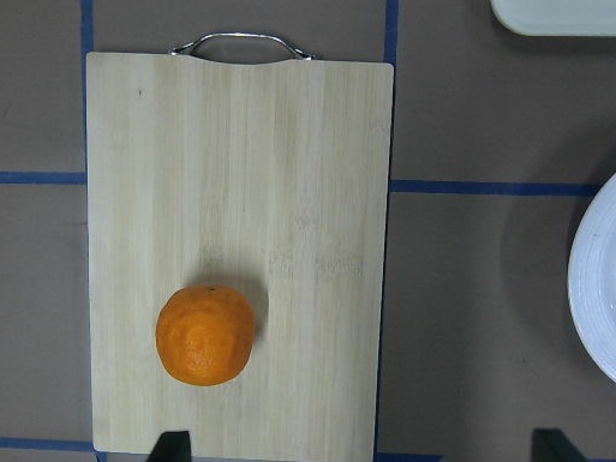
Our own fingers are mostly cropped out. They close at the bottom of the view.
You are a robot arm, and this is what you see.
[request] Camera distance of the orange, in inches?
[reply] around 15.8 inches
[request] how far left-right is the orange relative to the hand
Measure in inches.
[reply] left 3.6 inches
